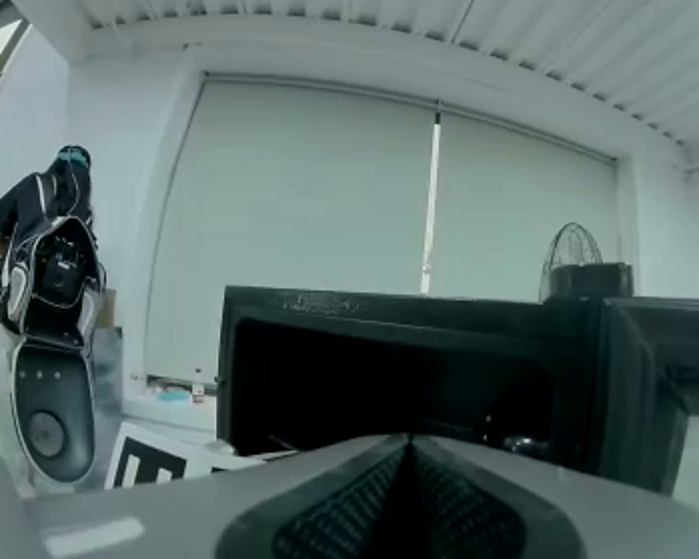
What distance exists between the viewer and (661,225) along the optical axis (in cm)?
171.2

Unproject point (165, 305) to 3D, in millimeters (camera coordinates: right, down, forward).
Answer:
(-1168, 154, 1828)

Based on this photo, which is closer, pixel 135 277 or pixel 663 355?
pixel 663 355

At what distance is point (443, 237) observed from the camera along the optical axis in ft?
6.181

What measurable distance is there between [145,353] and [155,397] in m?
0.294

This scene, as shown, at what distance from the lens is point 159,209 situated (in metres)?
1.839

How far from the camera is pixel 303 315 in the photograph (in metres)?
0.261

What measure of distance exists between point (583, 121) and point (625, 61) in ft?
1.797

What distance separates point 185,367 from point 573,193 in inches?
119.63

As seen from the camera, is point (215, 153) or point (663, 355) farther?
point (215, 153)

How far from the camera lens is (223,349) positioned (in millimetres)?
338

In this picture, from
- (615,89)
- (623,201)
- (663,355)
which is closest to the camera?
(663,355)

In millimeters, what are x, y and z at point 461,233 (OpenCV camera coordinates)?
(731, -312, 1887)

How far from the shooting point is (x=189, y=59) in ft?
5.898

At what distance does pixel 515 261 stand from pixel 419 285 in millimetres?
721

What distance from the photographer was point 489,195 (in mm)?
1912

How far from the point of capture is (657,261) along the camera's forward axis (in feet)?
5.536

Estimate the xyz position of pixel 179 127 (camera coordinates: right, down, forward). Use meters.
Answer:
(-1.180, -1.018, 1.878)

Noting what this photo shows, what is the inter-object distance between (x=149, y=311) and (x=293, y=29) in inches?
79.72

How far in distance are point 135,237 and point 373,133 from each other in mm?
1618

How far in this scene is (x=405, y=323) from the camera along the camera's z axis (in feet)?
0.628

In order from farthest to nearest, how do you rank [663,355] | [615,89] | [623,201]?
[623,201] → [615,89] → [663,355]
